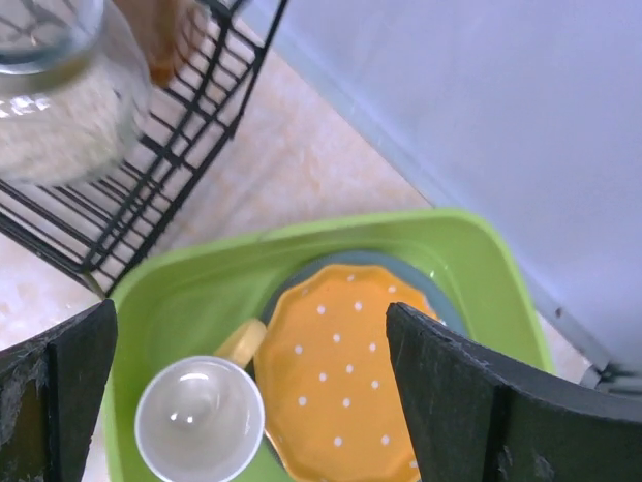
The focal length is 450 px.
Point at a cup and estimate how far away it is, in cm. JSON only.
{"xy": [199, 422], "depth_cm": 29.5}
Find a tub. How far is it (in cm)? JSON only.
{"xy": [176, 296], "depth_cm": 38.5}
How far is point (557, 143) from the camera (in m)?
0.377
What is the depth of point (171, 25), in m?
0.224
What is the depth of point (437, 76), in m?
0.410
